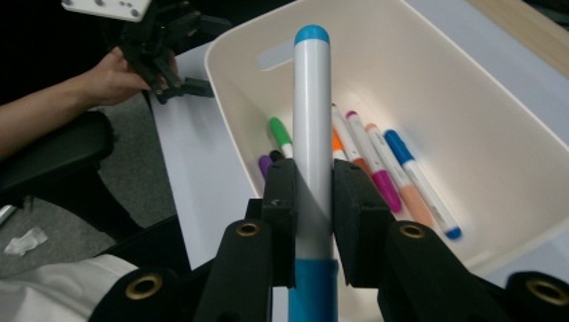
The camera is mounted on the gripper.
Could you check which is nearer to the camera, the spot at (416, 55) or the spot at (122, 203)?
the spot at (416, 55)
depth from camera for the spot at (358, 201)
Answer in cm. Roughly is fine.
7 cm
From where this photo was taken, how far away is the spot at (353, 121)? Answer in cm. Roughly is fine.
35 cm
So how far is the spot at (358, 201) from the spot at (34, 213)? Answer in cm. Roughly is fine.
154 cm
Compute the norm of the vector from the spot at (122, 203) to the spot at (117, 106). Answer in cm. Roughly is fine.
53 cm
